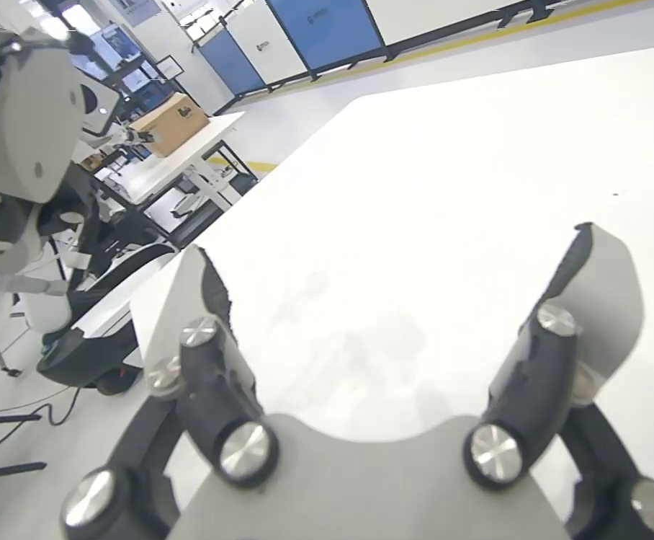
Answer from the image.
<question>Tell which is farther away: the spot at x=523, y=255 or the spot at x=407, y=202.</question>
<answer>spot at x=407, y=202</answer>
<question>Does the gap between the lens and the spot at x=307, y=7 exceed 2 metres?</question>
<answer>Yes</answer>
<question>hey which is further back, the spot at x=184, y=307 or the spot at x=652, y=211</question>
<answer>spot at x=652, y=211</answer>
